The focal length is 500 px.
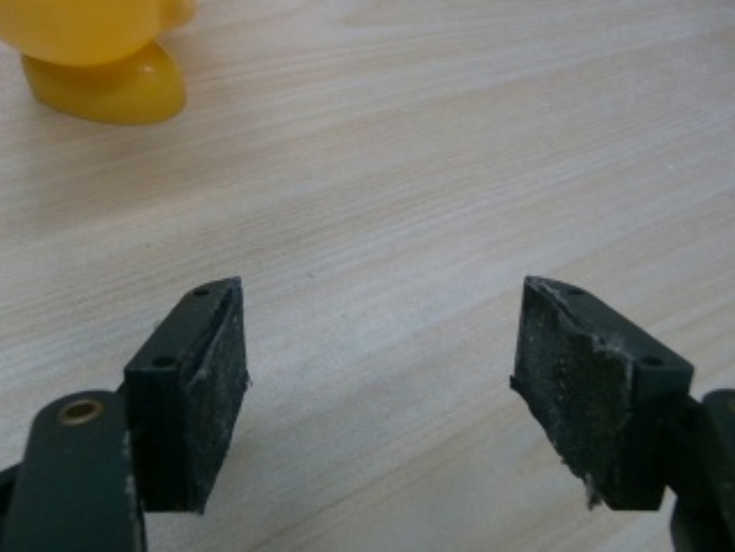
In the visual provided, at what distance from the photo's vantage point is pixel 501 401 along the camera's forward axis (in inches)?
5.48

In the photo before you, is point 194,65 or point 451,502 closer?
point 451,502

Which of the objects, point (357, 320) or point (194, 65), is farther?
point (194, 65)

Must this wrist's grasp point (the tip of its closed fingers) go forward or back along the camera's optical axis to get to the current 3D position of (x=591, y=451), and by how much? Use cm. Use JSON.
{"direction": "back", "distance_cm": 3.5}

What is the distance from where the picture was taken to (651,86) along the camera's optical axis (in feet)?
0.763

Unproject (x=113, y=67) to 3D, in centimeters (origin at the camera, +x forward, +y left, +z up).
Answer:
(14.8, 7.8, 6.4)

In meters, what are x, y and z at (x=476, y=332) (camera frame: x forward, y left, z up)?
(0.148, -0.032, -0.017)

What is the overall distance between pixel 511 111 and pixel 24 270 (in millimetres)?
178

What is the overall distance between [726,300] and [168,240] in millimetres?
184

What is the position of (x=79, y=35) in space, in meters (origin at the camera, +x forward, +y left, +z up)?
(0.122, 0.074, 0.061)

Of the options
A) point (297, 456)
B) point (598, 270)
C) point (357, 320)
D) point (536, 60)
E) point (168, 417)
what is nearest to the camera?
point (168, 417)

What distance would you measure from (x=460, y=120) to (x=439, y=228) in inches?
2.13

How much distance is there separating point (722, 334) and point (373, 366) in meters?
0.119

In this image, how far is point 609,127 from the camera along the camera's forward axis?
0.210 m

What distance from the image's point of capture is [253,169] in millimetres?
162

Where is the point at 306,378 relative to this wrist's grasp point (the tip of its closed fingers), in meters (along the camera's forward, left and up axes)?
(0.017, 0.020, -0.020)

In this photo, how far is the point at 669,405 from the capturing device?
6.9 centimetres

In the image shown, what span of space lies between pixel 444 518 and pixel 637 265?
0.109 m

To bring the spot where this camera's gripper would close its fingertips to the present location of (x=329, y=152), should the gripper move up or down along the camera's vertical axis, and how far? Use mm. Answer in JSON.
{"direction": "up", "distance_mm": 49}

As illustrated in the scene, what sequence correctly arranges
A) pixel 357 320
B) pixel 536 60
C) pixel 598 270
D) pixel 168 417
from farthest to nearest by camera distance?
pixel 536 60 → pixel 598 270 → pixel 357 320 → pixel 168 417

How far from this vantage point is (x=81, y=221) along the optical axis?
0.139m

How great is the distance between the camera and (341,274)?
148 mm

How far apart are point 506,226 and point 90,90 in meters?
0.141

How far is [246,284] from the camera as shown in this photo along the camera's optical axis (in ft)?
0.461

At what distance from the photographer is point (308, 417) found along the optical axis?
125 millimetres

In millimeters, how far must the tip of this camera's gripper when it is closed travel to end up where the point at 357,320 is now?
30

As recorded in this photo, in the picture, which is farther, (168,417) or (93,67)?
(93,67)
